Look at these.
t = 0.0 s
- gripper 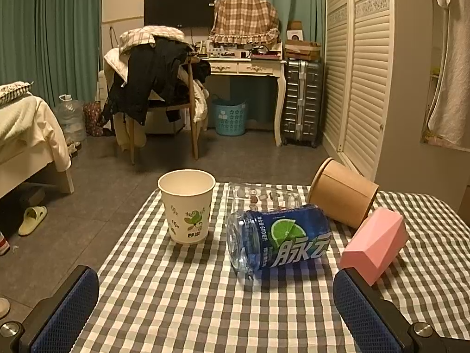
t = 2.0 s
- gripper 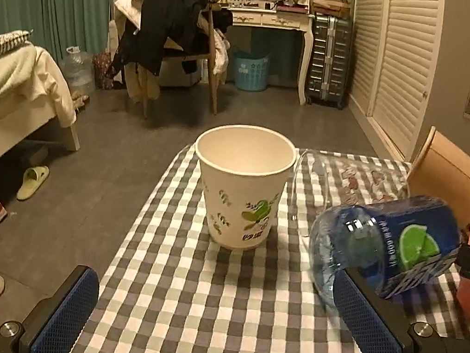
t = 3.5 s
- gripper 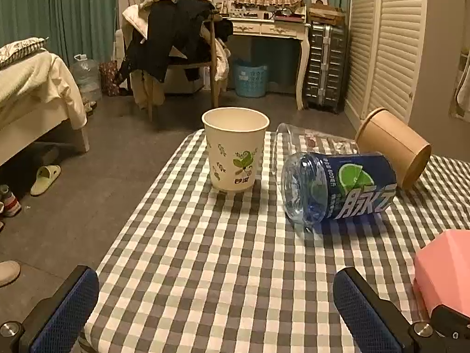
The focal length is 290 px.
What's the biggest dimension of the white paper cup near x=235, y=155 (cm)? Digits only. 9.8
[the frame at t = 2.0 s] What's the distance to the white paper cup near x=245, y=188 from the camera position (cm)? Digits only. 17.7
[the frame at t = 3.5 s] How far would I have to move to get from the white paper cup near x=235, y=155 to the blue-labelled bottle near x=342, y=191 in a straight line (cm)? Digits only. 11.0
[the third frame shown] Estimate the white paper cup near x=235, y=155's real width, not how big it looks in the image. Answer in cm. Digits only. 5.7
